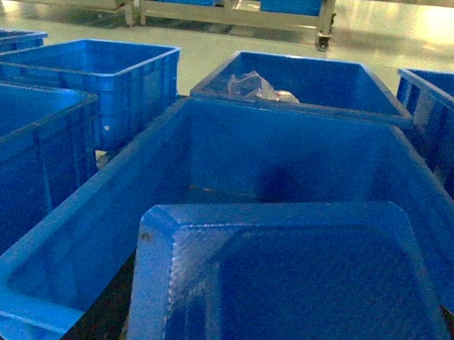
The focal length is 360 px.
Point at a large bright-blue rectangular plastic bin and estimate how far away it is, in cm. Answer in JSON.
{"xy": [182, 157], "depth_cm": 55.3}
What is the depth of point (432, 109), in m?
0.713
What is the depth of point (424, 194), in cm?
36.1
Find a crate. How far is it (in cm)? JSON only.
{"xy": [362, 99], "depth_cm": 82.5}
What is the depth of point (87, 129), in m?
0.539
